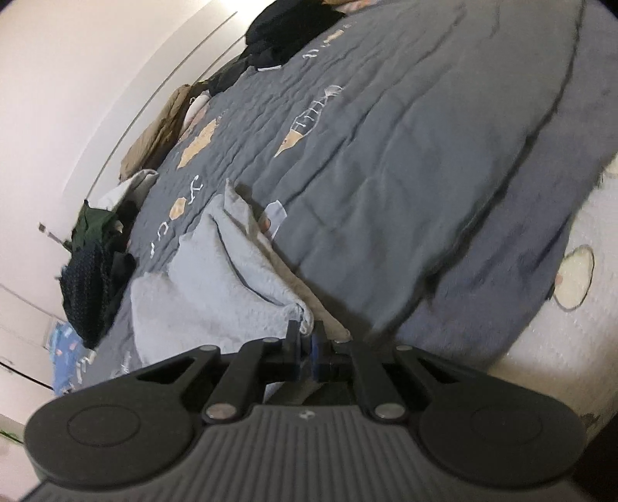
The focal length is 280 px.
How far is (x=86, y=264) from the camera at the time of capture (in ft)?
2.011

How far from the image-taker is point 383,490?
0.034 m

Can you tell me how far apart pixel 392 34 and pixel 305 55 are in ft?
0.886

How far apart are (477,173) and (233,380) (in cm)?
18.3

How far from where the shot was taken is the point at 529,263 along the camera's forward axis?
131 mm

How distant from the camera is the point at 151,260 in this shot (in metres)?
0.552

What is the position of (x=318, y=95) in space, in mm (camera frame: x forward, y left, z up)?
(379, -19, 244)

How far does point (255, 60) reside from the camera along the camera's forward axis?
0.843 metres

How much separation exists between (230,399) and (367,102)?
31.1 cm

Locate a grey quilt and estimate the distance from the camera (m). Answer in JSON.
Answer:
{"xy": [406, 154], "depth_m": 0.206}

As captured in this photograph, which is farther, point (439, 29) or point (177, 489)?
point (439, 29)

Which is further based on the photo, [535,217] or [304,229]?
[304,229]

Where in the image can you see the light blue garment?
(216, 278)

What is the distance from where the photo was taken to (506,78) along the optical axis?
0.544 feet

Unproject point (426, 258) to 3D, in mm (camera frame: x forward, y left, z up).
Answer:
(166, -74, 0)

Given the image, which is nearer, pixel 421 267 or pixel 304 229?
pixel 421 267

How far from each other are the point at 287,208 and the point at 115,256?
63.1 cm

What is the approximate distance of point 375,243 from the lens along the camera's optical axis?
0.197 metres

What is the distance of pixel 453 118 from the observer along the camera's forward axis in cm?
18.7
